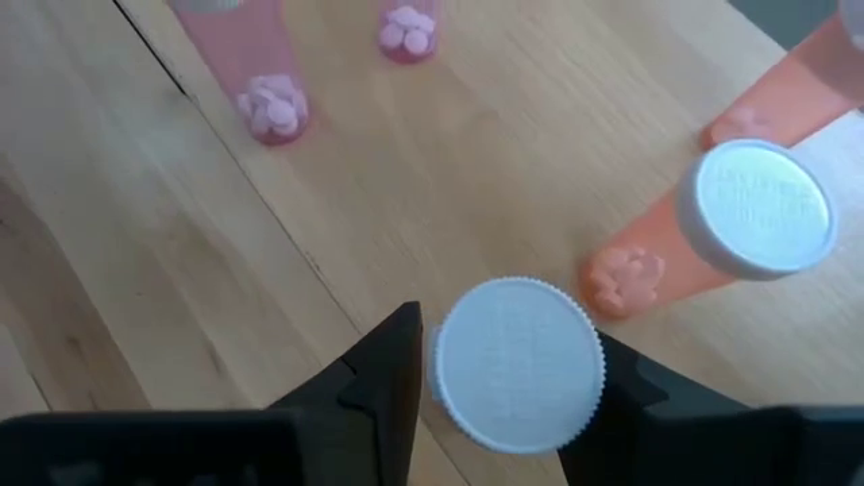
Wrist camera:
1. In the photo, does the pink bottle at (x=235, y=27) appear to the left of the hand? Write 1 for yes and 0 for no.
1
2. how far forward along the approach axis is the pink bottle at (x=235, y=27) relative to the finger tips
about 1.3 centimeters
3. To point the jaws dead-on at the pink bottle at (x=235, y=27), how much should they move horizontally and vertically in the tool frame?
5.7 centimeters left; 6.7 centimeters up
